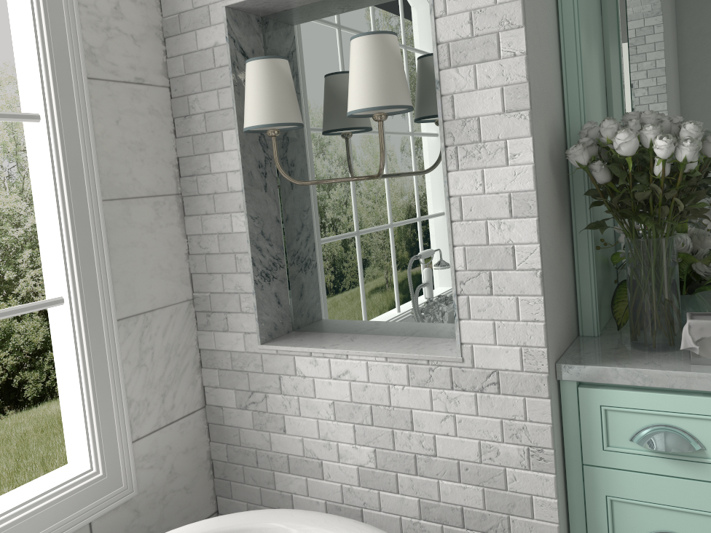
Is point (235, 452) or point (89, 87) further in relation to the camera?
point (235, 452)

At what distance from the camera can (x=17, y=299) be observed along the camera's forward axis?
7.03 meters

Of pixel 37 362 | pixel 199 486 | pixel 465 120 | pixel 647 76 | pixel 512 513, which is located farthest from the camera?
pixel 37 362

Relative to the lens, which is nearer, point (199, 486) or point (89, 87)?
point (89, 87)

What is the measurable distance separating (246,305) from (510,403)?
90 cm

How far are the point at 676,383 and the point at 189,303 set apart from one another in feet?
4.95

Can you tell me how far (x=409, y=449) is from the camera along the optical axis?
191 cm

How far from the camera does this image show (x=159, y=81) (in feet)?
6.96

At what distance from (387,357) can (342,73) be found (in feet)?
2.95

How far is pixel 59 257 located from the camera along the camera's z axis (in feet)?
6.02

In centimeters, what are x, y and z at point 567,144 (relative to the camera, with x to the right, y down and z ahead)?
(63, -37, 192)

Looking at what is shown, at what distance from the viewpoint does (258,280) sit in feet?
6.96

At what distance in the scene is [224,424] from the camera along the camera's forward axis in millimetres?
2277

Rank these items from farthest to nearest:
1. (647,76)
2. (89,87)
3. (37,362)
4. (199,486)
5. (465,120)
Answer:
1. (37,362)
2. (199,486)
3. (647,76)
4. (89,87)
5. (465,120)

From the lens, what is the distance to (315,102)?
82.4 inches

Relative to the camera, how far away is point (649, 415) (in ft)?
5.36

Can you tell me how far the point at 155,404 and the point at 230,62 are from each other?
44.1 inches

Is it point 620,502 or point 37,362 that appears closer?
point 620,502

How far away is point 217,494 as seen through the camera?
2339 millimetres

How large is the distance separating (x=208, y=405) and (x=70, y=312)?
65cm

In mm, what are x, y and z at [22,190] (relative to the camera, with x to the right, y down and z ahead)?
(-3661, -839, 7064)

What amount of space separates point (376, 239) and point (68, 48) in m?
1.07

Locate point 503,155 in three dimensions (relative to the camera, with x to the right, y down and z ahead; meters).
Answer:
(0.37, -0.28, 1.63)
